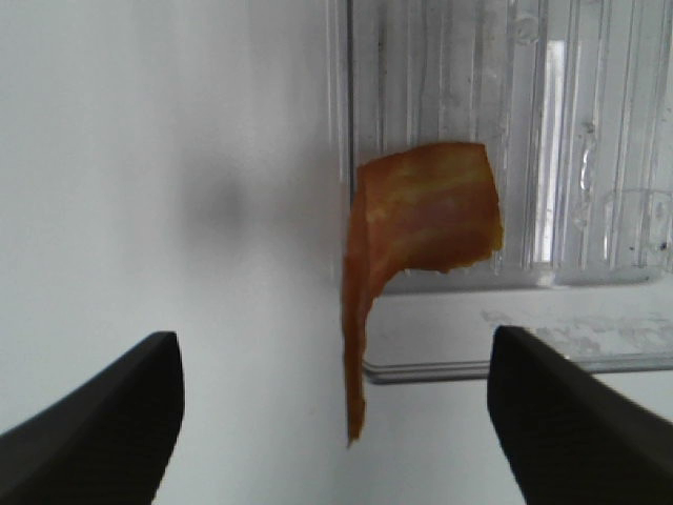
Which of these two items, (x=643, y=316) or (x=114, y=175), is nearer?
(x=114, y=175)

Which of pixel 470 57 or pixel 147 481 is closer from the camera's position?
pixel 147 481

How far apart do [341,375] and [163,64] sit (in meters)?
0.129

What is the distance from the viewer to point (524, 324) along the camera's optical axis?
202mm

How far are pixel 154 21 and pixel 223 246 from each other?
7.8cm

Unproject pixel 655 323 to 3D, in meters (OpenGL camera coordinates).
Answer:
(0.126, -0.037, -0.206)

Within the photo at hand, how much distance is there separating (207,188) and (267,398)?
83mm

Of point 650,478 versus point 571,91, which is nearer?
point 650,478

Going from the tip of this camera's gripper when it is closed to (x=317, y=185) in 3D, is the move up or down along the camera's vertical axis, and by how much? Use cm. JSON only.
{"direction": "up", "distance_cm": 4.7}

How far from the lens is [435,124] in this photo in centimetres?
18.3

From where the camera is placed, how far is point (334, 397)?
202 millimetres

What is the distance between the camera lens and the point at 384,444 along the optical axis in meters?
0.208

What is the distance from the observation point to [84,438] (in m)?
0.076

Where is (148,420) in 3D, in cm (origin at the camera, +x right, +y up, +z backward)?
(-3.5, -3.6, -10.0)

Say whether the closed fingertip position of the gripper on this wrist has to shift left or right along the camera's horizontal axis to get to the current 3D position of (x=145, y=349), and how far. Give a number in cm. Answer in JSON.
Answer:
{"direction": "left", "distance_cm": 3.8}

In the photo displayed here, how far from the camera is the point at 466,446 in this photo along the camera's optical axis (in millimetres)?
211

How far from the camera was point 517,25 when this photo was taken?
178mm

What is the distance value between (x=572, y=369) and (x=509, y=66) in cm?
11.9

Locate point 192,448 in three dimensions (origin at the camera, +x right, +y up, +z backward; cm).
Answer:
(-5.5, -8.5, -20.2)

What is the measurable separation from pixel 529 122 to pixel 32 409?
20.9 cm

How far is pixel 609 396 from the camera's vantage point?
8.7 centimetres

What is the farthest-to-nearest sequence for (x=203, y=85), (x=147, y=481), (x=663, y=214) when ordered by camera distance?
(x=663, y=214) → (x=203, y=85) → (x=147, y=481)

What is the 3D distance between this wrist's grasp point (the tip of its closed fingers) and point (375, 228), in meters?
0.062

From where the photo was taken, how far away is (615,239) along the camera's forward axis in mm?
197

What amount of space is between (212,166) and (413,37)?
3.21 inches

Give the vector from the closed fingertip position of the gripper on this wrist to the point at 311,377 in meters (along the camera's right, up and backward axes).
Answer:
(-0.009, -0.025, -0.079)

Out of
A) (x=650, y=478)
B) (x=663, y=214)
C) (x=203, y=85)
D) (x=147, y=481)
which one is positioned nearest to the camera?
(x=650, y=478)
